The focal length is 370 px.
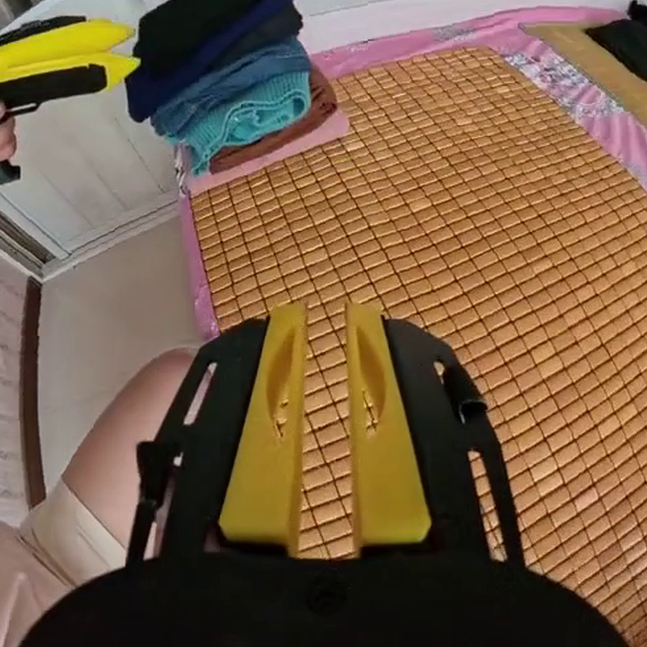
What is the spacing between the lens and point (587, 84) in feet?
2.325

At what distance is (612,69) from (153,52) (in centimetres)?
123.6

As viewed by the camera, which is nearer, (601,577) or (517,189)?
(601,577)

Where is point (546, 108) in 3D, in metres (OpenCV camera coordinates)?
(0.532, -0.505, 0.688)

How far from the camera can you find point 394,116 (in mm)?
732

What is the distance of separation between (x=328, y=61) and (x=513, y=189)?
0.623 meters

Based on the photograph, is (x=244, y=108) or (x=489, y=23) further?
(x=489, y=23)

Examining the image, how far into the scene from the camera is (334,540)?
0.442 metres

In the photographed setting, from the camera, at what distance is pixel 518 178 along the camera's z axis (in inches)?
24.41

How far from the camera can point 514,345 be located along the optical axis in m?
0.509

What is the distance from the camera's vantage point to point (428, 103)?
2.415ft

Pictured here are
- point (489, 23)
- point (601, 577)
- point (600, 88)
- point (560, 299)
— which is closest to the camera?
point (601, 577)

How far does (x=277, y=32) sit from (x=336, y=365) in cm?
55.4

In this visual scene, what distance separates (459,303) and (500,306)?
66 mm

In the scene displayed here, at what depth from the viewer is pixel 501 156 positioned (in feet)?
2.122

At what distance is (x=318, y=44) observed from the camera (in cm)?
84.3

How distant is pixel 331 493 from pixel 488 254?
44.5cm

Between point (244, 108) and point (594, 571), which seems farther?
point (244, 108)

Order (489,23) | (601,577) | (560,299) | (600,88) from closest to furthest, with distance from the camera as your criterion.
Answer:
(601,577), (560,299), (600,88), (489,23)

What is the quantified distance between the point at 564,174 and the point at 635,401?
45.3 cm

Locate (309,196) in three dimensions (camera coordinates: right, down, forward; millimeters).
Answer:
(-28, -241, 675)

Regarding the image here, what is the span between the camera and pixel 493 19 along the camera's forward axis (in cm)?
84.5

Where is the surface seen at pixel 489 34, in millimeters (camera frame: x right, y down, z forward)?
(503, -865, 834)
